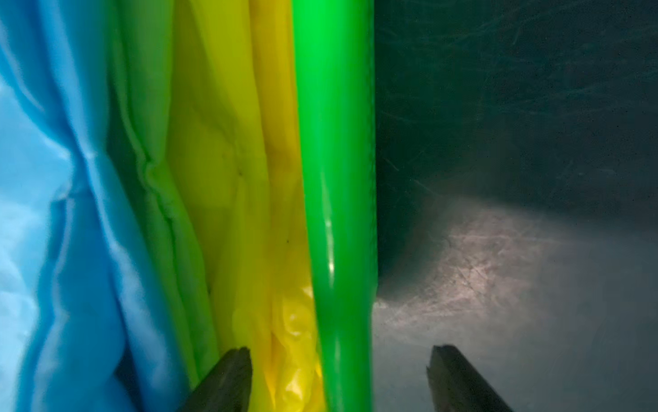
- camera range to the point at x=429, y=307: 6.6 in.
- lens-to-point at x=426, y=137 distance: 5.8 in.
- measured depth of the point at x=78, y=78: 2.7 in.
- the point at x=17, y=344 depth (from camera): 3.1 in.
